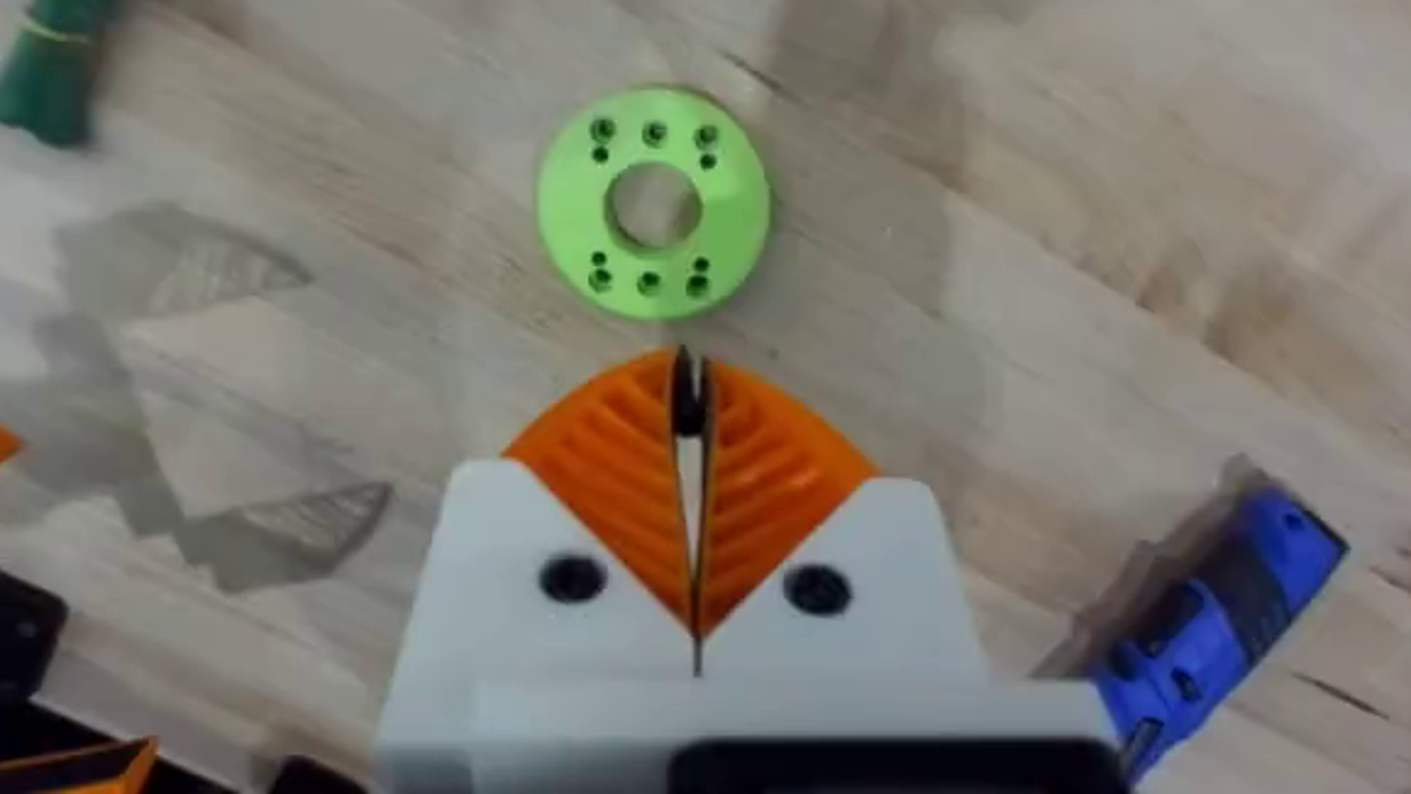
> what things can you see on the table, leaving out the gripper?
lime green ring, blue and black object, dark green bundle, some black and orange parts
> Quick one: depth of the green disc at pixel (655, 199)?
Its depth is about 35.8 cm.
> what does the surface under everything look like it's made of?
it looks like light-coloured wood.
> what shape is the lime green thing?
round, with a hole in the middle
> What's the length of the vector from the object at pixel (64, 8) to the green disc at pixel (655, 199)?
They're about 22.3 cm apart.
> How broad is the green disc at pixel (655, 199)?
Maybe 8.9 cm.
